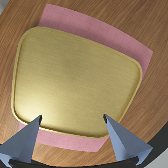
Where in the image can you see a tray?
(71, 83)

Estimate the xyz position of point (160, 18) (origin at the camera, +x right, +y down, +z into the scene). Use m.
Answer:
(0.222, -0.185, 0.203)

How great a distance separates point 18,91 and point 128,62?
26.7cm

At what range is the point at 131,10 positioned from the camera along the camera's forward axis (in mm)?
191

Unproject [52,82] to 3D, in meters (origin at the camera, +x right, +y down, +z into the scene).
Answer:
(-0.067, -0.004, 0.220)

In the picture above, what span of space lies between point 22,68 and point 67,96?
4.76 inches

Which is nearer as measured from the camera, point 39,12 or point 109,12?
point 39,12

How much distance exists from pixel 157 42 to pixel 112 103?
0.704 feet

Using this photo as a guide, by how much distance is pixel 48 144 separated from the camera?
0.290 metres

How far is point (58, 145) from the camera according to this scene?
298 millimetres

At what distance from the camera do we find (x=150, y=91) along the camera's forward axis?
10.83 inches

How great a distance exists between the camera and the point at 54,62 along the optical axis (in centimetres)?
20.6

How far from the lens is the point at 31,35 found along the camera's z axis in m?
0.179

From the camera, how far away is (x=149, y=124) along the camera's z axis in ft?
1.089

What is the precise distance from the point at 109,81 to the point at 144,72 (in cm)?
10.8

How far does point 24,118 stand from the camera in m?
0.242
